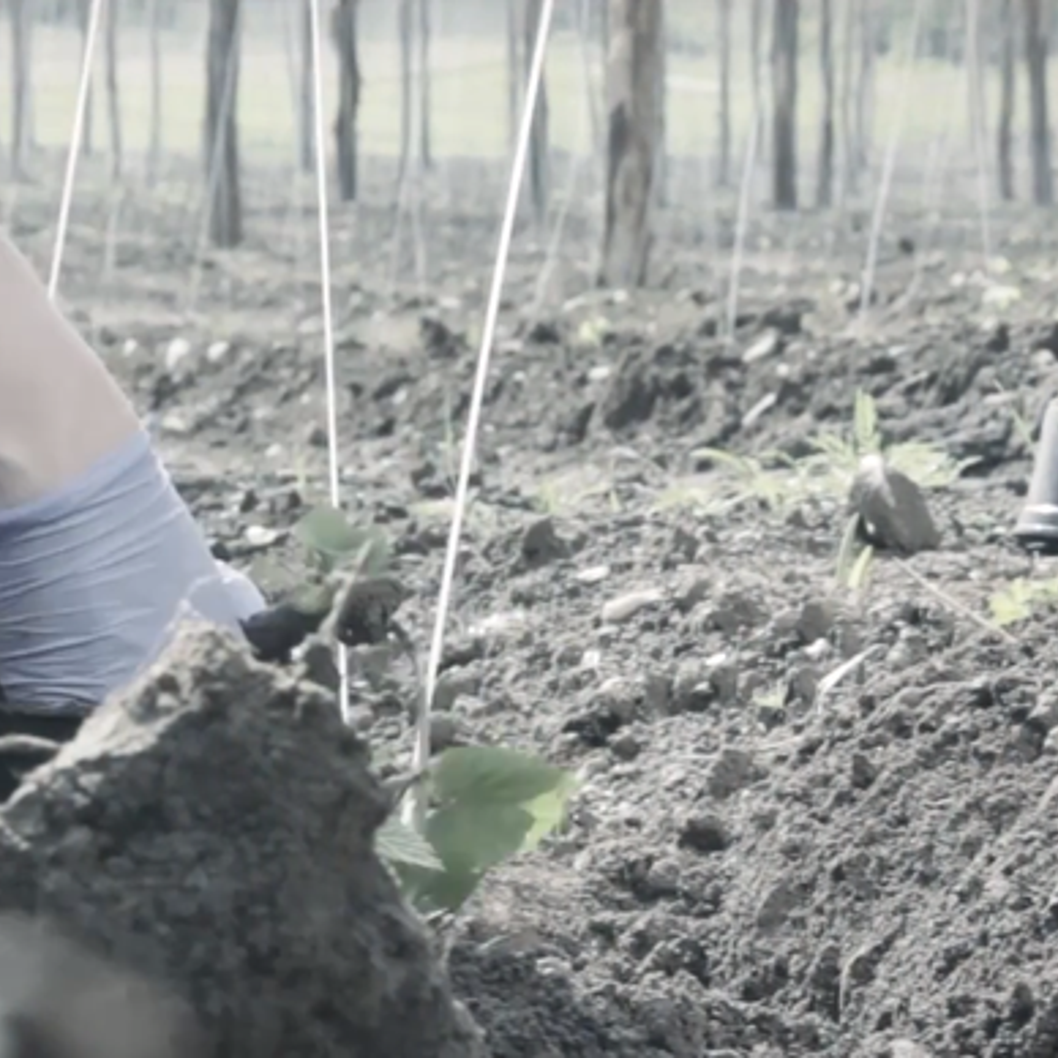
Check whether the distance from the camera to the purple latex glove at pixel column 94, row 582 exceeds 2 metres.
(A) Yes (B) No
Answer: B
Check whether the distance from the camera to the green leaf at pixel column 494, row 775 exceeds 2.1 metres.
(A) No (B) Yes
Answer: A
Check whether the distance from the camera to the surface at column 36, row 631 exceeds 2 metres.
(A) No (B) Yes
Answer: A
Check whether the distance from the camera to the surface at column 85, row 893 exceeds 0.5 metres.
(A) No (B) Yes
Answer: B
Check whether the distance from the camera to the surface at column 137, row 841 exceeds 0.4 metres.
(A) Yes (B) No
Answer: A
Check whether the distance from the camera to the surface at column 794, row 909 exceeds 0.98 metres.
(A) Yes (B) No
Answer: A
